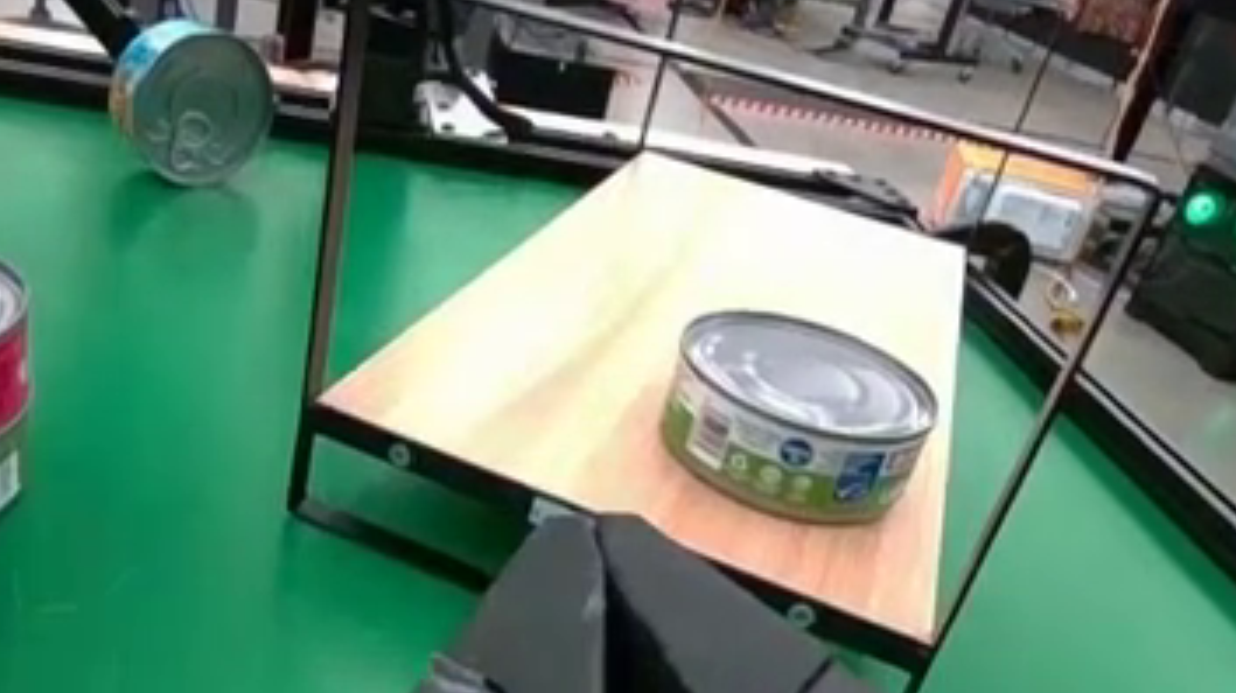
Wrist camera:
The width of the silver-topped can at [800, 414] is 7.8 centimetres.
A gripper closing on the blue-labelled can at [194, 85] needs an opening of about 9.0 centimetres.
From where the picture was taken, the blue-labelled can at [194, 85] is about 61.6 centimetres away.
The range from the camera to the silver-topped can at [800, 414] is 34.2 centimetres.
